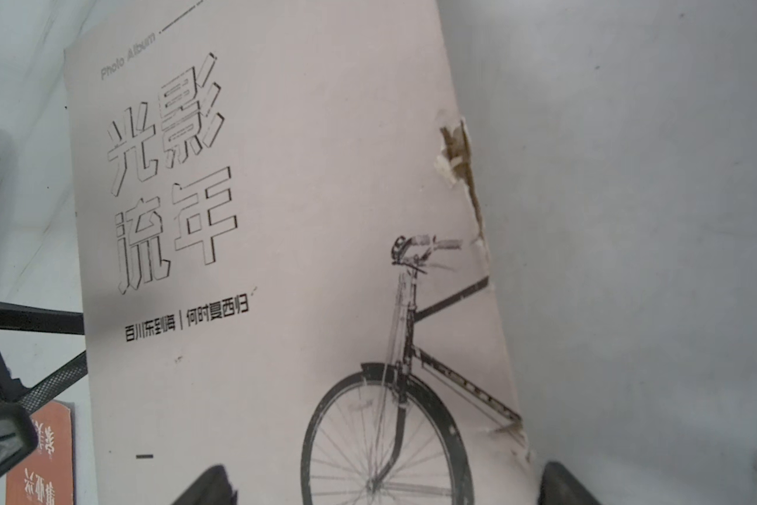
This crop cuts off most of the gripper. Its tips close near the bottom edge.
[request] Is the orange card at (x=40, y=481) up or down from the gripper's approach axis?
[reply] To aim directly at the orange card at (x=40, y=481), the end effector must shift, in its own frame, down.
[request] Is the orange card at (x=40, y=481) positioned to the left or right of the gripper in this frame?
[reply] The lateral correction needed for the orange card at (x=40, y=481) is to the left.
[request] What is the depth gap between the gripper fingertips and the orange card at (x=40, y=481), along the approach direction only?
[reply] In the gripper's forward direction, the gap from the tips to the orange card at (x=40, y=481) measures 15.1 centimeters.
